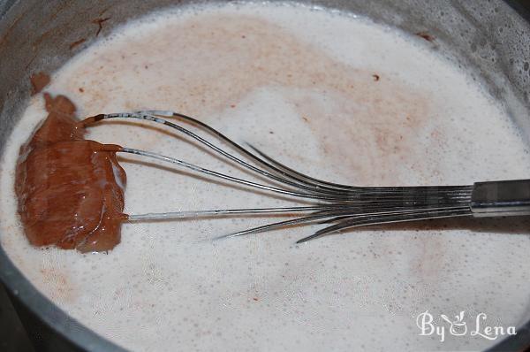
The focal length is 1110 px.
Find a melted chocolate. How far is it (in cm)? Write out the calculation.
Location: (70, 184)
Endpoints: (47, 94), (86, 251)
Apparent span = √((86 − 47)² + (251 − 94)²) = 162 px
Real span ≈ 7.0 cm
Depth = focal length × real span / apparent span = 1110 × 7.0 / 162 = 48.0 cm
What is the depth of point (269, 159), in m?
0.508
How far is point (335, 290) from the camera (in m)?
0.476
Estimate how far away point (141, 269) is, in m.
0.478
